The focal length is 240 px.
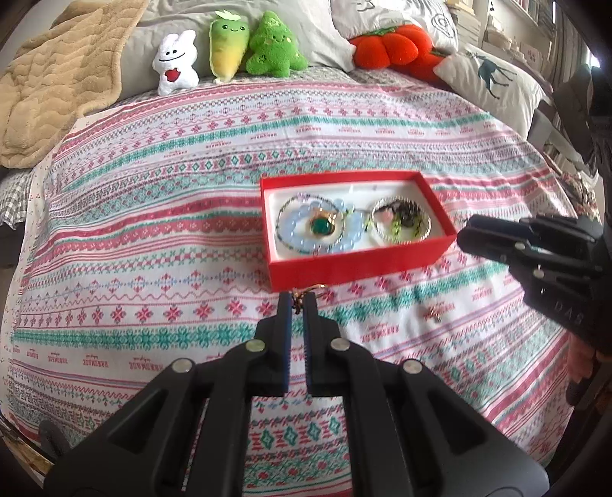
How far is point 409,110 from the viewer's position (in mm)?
392

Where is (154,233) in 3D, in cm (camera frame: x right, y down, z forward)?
(-15.1, -0.9, 22.0)

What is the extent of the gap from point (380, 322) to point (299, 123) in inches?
12.14

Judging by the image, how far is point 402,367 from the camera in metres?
0.064

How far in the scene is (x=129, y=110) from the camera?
330 mm

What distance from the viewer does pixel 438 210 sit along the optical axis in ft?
0.681

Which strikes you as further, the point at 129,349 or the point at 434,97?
the point at 434,97

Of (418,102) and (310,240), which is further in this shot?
(418,102)

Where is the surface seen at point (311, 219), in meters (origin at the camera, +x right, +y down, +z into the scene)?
(0.013, -0.018, 0.196)

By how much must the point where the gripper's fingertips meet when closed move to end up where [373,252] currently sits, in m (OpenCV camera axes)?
(0.060, -0.026, 0.044)

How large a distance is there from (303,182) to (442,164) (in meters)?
0.275

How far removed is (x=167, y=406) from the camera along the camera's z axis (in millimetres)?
47

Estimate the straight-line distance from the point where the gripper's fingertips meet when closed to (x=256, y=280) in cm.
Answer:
8.8

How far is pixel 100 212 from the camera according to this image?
0.799 ft

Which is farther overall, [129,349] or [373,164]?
[373,164]

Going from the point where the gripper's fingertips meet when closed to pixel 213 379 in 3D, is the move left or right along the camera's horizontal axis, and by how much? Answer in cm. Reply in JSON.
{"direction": "left", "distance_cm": 2.8}

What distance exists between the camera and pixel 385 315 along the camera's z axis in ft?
0.631

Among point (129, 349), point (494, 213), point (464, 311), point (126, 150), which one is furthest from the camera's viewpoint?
point (126, 150)

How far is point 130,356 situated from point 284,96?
0.434 m

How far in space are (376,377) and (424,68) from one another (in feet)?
2.992

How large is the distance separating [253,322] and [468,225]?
0.183m

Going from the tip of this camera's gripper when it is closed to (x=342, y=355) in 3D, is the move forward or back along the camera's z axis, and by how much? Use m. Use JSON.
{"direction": "back", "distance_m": 0.058}

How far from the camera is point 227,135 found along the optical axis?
1.094 feet

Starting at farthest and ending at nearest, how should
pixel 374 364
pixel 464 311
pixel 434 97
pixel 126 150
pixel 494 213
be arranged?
pixel 434 97, pixel 126 150, pixel 494 213, pixel 464 311, pixel 374 364

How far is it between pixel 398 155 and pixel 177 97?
1.369ft

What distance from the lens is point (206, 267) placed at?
8.01 inches

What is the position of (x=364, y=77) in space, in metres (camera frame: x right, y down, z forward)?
(0.220, -0.527, 0.600)
